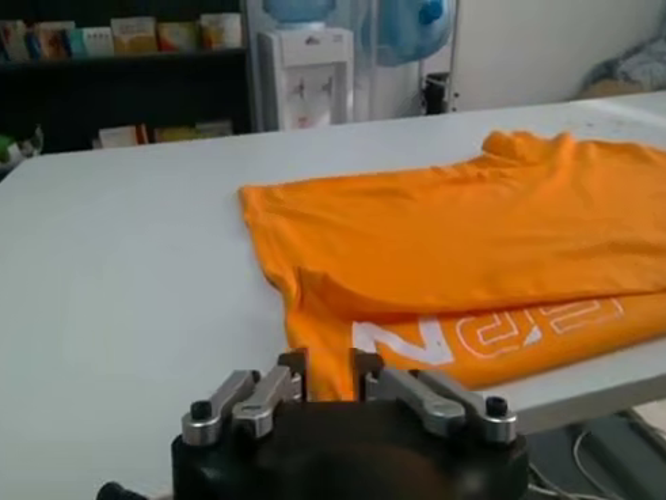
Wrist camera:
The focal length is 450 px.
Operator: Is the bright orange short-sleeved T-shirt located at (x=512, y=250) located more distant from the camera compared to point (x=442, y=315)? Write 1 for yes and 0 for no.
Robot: 1
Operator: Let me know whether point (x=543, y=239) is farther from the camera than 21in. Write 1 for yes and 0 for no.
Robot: 0
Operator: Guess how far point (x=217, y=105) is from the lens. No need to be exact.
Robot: Close to 74in.
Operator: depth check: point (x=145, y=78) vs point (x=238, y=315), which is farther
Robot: Point (x=145, y=78) sits farther back.
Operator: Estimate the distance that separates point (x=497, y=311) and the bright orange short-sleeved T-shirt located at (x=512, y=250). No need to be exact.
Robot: The distance is about 3in.
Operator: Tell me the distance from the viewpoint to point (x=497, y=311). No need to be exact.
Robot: About 12in.
